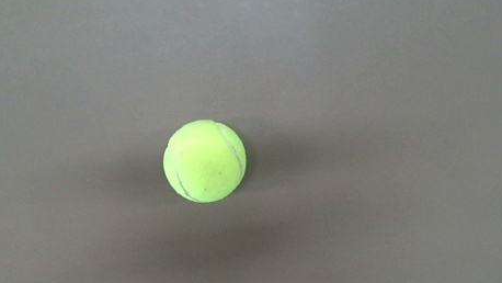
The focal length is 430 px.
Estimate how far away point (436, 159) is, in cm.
36.2
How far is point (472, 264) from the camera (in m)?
0.387
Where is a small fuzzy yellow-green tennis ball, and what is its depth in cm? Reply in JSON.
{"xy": [205, 153], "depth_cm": 32.1}
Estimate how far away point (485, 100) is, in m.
0.348
